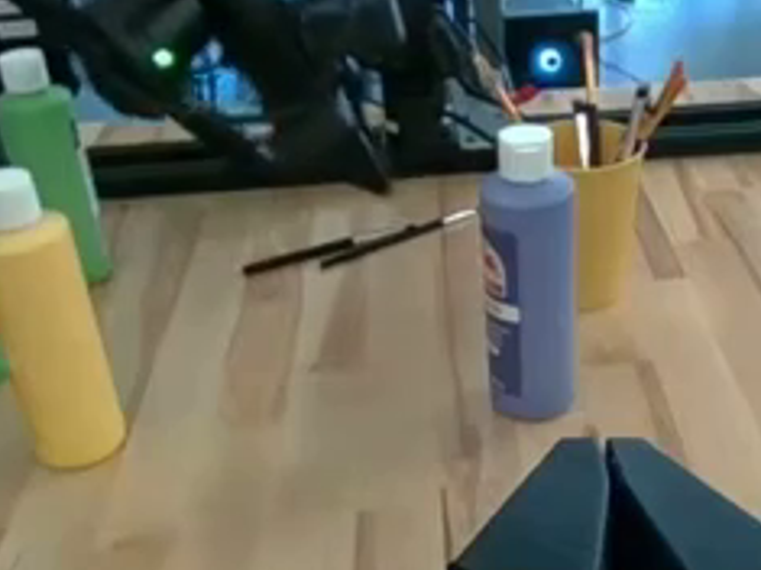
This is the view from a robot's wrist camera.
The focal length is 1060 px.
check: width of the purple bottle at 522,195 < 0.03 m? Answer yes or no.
No.
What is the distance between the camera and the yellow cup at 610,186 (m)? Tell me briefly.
The yellow cup at 610,186 sits about 0.641 m away.
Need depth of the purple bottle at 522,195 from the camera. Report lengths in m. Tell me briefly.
It's 0.527 m away.
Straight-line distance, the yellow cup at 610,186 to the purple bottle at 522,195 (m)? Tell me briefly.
Somewhere around 0.127 m.
